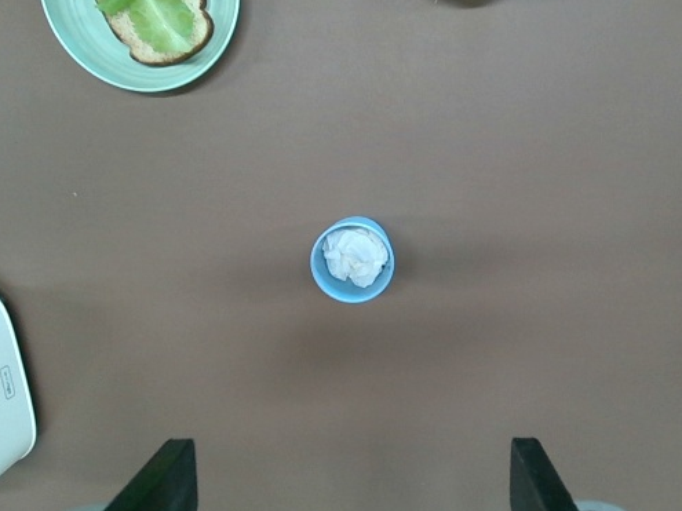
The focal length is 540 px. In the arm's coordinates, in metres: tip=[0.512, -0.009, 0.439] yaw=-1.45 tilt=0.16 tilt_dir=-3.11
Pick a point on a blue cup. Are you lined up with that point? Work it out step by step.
Blue cup: pixel (339, 289)
Going straight down, the gripper lands at: (384, 207)
Gap right in the image ~ -0.045 m
Gap up in the image ~ -0.072 m
Image right, in the arm's axes = (cos(yaw), sin(yaw)) = (cos(-1.45), sin(-1.45)) = (0.121, -0.993)
Image up, in the arm's axes = (-sin(yaw), cos(yaw)) = (0.993, 0.121)
Move = gap right * image right + gap up * image up = -0.045 * (0.121, -0.993) + (-0.072) * (0.993, 0.121) = (-0.077, 0.036) m
Goal = tip + move = (0.512, -0.009) + (-0.077, 0.036) = (0.435, 0.027) m
Length of the move = sqrt((-0.077)**2 + 0.036**2) = 0.085 m
Lined up (within 0.02 m)? 0.085 >= 0.02, so no
